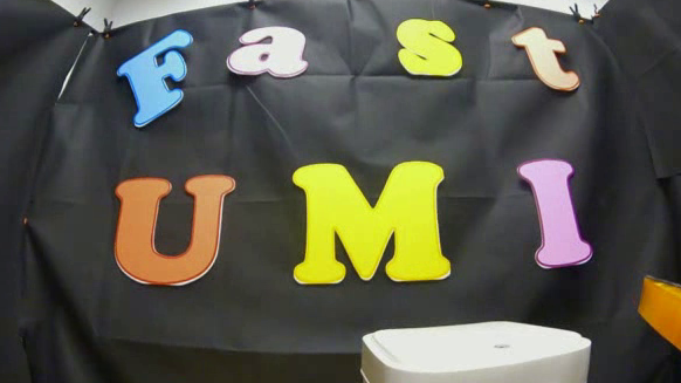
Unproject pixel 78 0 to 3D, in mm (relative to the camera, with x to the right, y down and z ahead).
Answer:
(-690, -654, 728)

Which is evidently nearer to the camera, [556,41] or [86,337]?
[86,337]

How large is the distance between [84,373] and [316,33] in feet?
3.45

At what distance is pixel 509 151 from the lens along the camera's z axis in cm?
78.7

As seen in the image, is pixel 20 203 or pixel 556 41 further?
pixel 556 41

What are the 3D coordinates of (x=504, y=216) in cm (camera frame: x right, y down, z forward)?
(35.2, 4.9, 74.3)

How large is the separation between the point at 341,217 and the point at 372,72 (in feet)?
1.27

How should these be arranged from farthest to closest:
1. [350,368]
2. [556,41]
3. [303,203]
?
1. [556,41]
2. [303,203]
3. [350,368]

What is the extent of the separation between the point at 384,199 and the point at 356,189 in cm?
6.0

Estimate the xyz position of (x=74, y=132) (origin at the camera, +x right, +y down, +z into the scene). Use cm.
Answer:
(-60.5, -18.0, 70.0)

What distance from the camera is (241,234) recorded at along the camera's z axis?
0.71m

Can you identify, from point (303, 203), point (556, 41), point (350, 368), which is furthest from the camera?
point (556, 41)

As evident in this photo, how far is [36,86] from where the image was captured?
643 millimetres

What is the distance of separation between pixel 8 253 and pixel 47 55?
0.56 meters

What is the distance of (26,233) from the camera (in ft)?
2.04

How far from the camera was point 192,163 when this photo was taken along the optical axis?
75.2cm

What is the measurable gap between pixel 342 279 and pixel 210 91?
0.55 meters

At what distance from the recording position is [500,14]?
886 millimetres

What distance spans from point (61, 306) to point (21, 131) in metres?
0.47

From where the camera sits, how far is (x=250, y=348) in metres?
0.63

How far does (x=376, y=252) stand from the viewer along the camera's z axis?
70.9cm

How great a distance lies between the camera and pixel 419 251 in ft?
2.35
